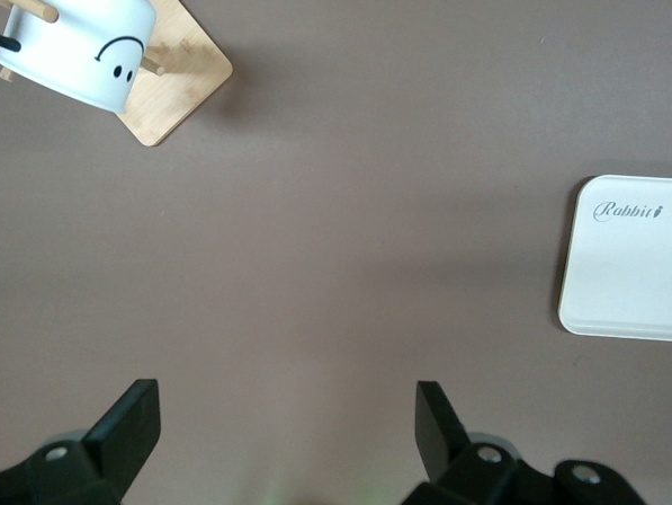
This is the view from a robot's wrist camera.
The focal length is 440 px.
### sideways offset the white cup @ (84, 56) vs gripper
Reply in plain English.
6 inches to the left.

### Depth to the white cup @ (84, 56), please. Reply in plain English.
12 inches from the camera.

### Measure how far the white cup @ (84, 56) sits above or below the gripper's centerline in the wrist view. Reply in plain English.
Around 7 inches up, I think.

